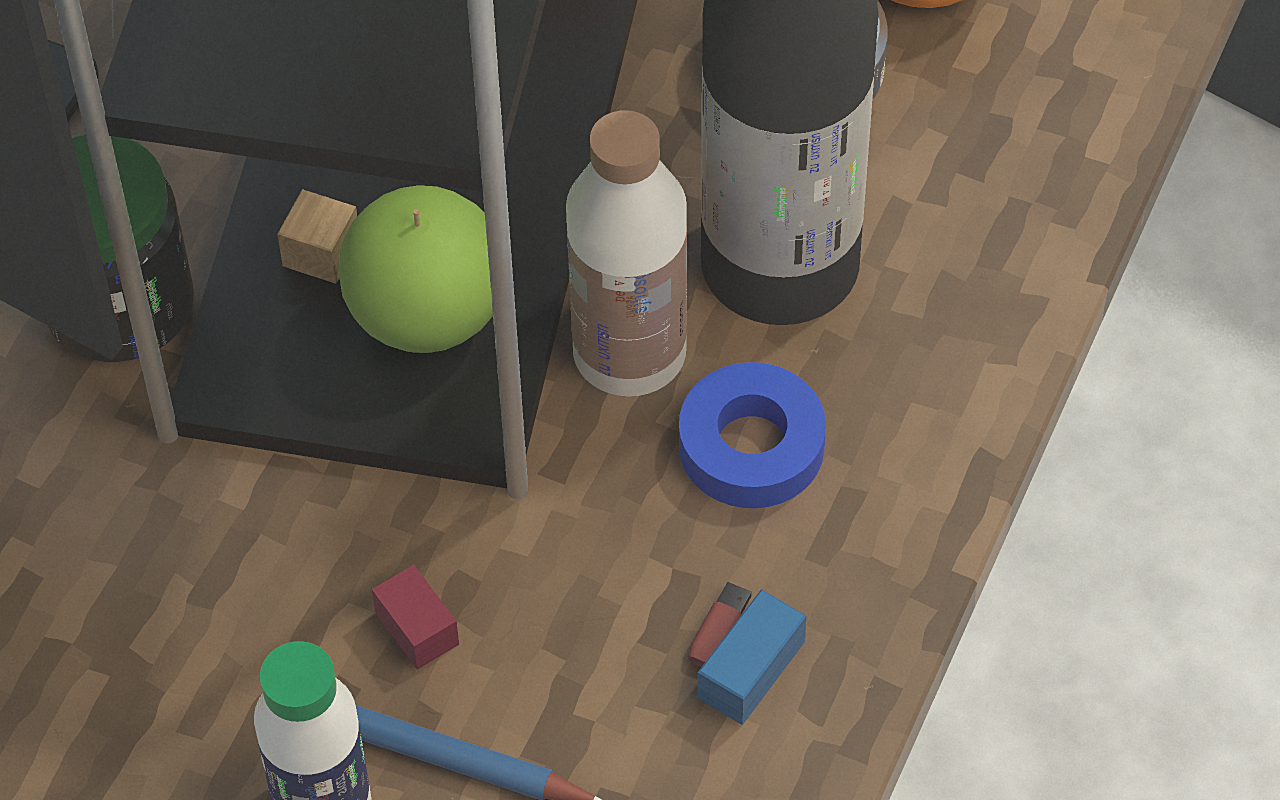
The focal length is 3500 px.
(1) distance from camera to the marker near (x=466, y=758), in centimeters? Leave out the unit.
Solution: 151
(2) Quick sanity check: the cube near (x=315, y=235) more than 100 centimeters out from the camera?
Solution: Yes.
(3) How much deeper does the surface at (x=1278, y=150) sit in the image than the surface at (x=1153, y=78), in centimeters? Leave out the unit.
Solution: 105
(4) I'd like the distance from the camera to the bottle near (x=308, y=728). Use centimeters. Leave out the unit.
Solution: 142
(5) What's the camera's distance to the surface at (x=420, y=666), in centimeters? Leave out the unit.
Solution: 155
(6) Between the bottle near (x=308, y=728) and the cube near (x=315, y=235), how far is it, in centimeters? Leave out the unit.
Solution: 29
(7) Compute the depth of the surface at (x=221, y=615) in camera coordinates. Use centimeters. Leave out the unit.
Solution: 157
